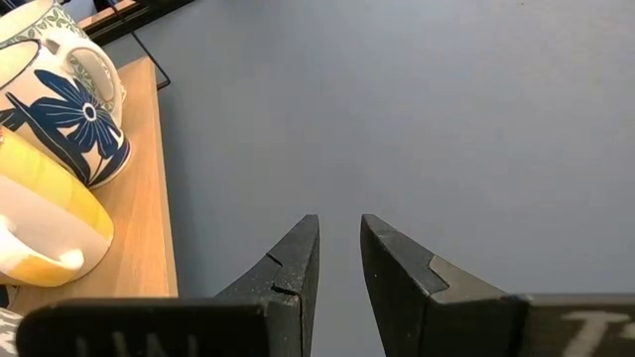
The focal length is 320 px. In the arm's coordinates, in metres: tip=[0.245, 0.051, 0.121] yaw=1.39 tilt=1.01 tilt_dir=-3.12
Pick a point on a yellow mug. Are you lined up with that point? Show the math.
Yellow mug: at (41, 218)
Spot straight below the gripper: (396, 320)
Gap right in the image ~ -0.199 m
Gap up in the image ~ 0.048 m
Image right, in the arm's axes = (cos(yaw), sin(yaw)) = (cos(1.39), sin(1.39)) = (0.180, 0.984)
Image up, in the arm's axes = (-sin(yaw), cos(yaw)) = (-0.984, 0.180)
Move = gap right * image right + gap up * image up = -0.199 * (0.180, 0.984) + 0.048 * (-0.984, 0.180) = (-0.083, -0.187) m
Target = tip + move = (0.245, 0.051) + (-0.083, -0.187) = (0.162, -0.136) m
Distance to move = sqrt((-0.083)**2 + (-0.187)**2) = 0.205 m
Lined up (within 0.02 m)? 0.205 >= 0.02, so no
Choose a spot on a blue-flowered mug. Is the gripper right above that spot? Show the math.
Blue-flowered mug: at (68, 99)
Spot straight below the gripper: (396, 320)
Gap right in the image ~ -0.209 m
Gap up in the image ~ 0.142 m
Image right, in the arm's axes = (cos(yaw), sin(yaw)) = (cos(1.39), sin(1.39)) = (0.180, 0.984)
Image up, in the arm's axes = (-sin(yaw), cos(yaw)) = (-0.984, 0.180)
Move = gap right * image right + gap up * image up = -0.209 * (0.180, 0.984) + 0.142 * (-0.984, 0.180) = (-0.177, -0.180) m
Target = tip + move = (0.245, 0.051) + (-0.177, -0.180) = (0.068, -0.129) m
Distance to move = sqrt((-0.177)**2 + (-0.180)**2) = 0.252 m
Lined up (within 0.02 m)? 0.252 >= 0.02, so no
